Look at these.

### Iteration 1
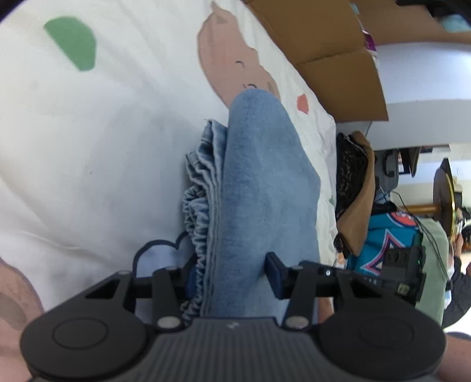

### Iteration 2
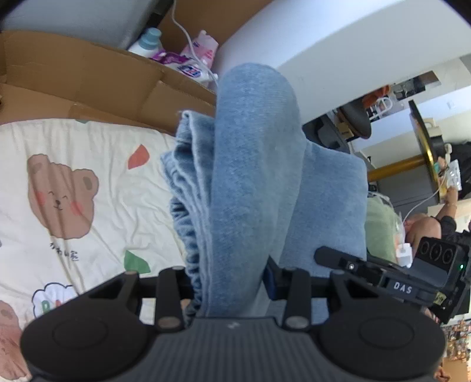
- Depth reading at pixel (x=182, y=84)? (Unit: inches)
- 18.0 in
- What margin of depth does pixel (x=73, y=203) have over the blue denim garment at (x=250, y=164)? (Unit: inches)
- 12.0 in
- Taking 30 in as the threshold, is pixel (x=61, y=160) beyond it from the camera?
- no
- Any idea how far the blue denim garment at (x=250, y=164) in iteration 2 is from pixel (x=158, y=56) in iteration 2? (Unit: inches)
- 20.6 in
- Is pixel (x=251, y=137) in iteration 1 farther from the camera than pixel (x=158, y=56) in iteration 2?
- no
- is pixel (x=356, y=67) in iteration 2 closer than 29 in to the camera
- yes
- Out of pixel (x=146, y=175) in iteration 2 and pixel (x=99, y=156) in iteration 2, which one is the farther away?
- pixel (x=146, y=175) in iteration 2
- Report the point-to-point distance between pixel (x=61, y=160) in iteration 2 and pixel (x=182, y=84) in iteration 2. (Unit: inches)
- 13.6 in
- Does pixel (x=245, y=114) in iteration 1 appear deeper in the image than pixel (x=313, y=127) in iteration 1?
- no
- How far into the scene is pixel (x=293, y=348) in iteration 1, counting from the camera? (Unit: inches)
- 1.9 in
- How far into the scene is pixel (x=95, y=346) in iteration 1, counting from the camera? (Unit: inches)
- 1.6 in
